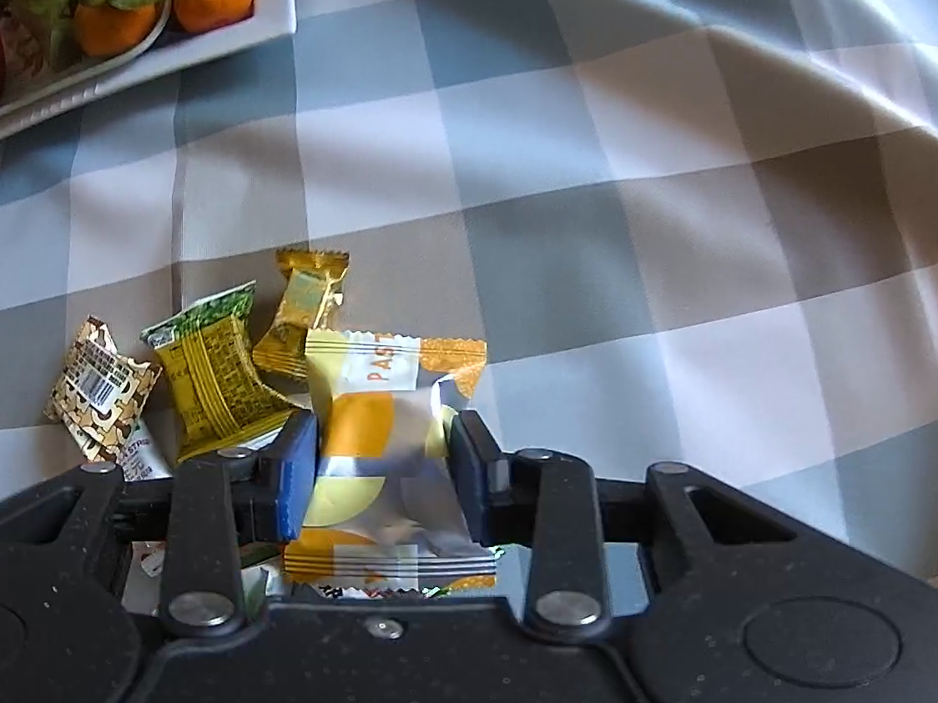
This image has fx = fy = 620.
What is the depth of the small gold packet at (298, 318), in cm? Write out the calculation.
Actual span: about 5.0 cm
Endpoints: (285, 375), (315, 251)
Span in the image = sqrt((315 - 285)^2 + (375 - 251)^2) = 128 px
Distance = focal length * actual span / span in the image = 620 * 5.0 / 128 = 24.2 cm
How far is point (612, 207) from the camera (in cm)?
24.1
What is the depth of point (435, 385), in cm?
14.8
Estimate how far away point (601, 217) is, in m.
0.241
